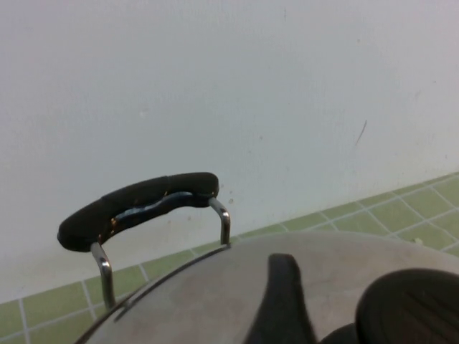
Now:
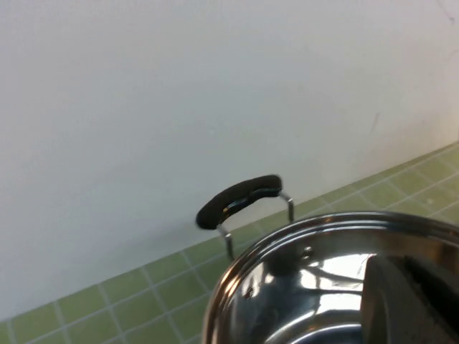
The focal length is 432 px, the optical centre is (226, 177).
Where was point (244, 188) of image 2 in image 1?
[154, 189]
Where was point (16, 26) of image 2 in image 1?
out of view
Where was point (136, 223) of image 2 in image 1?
[18, 236]
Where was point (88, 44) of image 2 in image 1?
out of view
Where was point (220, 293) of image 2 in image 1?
out of view
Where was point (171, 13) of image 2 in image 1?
out of view
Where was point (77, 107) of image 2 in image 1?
out of view
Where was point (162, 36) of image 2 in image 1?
out of view
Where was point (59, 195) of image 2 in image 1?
out of view
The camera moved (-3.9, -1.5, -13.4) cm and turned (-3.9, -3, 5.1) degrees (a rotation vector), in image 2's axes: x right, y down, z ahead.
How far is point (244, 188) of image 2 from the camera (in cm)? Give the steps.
Same point in image 1: (154, 189)
Lens distortion: small
Without the rotation = (154, 189) rotated by (3.9, 3, -5.1) degrees = (177, 165)
Disparity in x = 177 - 244 = -67 px
Pixels from centre = 177 - 226 = -49 px
Depth = (focal length * move right - pixels from centre * move ahead) / disparity = (432 * (-3.9) - (-49) * (-13.4)) / (-67) = (-1684.8 - 656.6) / (-67) = -2341.4 / (-67) = 34.9 cm
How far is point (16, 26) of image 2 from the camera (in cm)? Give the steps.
Same point in image 1: out of view, so can't triangulate
Estimated depth: about 32.1 cm
